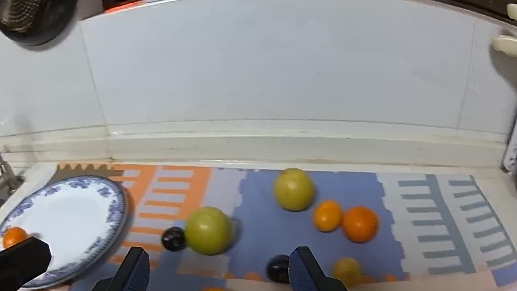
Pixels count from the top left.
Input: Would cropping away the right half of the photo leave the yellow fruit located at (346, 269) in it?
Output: no
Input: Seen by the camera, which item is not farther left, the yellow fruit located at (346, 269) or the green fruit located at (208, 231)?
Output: the yellow fruit
